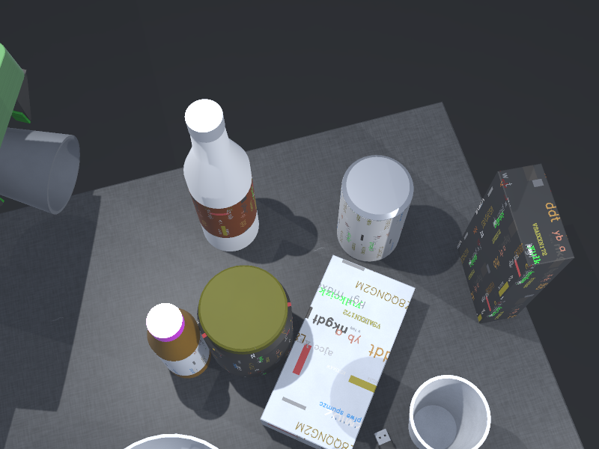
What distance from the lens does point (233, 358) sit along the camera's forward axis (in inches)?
26.04

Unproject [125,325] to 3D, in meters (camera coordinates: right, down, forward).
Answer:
(-0.177, 0.103, 0.764)

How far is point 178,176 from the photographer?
2.711 feet

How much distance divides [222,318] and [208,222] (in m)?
0.112

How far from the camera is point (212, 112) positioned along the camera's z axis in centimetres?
59.1

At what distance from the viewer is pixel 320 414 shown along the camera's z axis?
0.691 meters

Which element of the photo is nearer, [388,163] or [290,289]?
[388,163]

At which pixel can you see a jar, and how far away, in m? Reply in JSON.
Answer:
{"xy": [246, 320], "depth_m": 0.654}

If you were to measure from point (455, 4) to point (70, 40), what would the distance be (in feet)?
3.037

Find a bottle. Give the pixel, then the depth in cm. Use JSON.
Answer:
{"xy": [219, 179], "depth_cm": 64.9}

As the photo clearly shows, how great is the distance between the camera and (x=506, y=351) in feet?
2.465

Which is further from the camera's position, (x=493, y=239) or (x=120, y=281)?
(x=120, y=281)

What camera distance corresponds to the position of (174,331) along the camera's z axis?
0.620m

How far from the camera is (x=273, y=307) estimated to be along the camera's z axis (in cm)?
65.8

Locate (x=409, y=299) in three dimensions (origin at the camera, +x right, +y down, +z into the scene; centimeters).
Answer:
(10.7, 7.3, 73.1)

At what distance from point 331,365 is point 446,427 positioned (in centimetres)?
12.8

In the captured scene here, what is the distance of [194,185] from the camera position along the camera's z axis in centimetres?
66.3

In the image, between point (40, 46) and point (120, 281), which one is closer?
point (120, 281)

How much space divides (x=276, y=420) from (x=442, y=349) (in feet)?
0.606
